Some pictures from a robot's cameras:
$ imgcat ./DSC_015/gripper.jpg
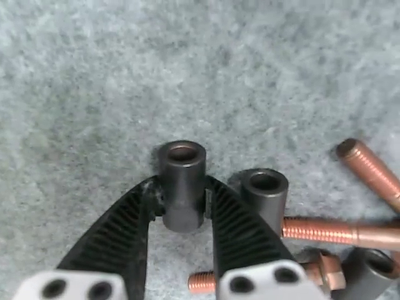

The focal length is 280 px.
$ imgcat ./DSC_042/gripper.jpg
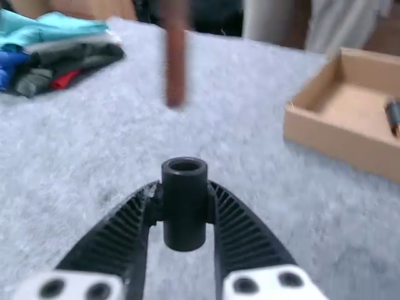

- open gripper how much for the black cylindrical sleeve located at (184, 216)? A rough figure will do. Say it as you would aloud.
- two centimetres
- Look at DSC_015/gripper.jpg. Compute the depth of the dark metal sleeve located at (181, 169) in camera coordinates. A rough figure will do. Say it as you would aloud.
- ten centimetres
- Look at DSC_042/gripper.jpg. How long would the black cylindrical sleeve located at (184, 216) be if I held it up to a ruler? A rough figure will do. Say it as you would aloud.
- four centimetres
